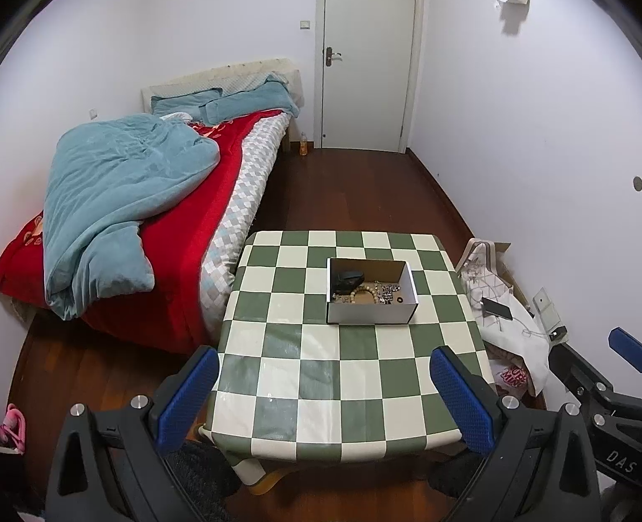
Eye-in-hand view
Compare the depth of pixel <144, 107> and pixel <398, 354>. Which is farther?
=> Pixel <144, 107>.
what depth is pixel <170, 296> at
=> 58 centimeters.
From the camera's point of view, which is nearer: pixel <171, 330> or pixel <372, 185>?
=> Pixel <171, 330>.
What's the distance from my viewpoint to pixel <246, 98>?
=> 173 centimeters.
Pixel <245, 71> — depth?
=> 174 centimeters.
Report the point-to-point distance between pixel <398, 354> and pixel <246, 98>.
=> 212 centimeters.
